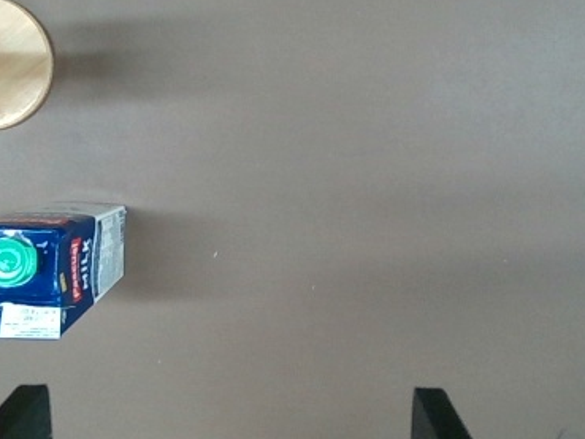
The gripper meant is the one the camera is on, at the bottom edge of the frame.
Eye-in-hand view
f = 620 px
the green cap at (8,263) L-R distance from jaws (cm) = left: 16.0
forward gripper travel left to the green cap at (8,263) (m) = 0.234
